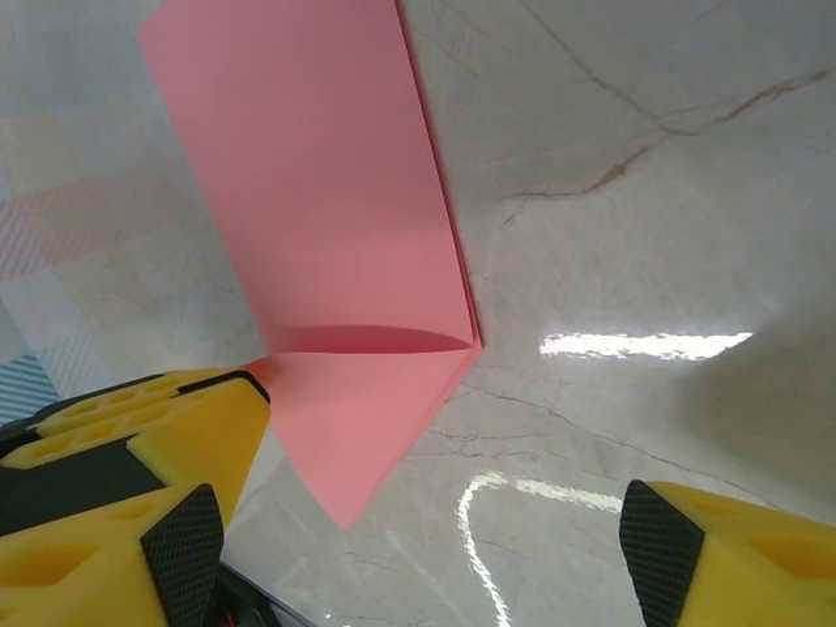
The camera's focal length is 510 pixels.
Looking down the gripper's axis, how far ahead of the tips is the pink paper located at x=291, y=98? 71mm in the pointing direction.
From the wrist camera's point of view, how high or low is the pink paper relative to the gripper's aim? Looks like 65mm up.
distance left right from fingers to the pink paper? Best guess: 32mm to the left.
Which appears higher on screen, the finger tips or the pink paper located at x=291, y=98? In the image, the pink paper located at x=291, y=98 appears higher than the finger tips.
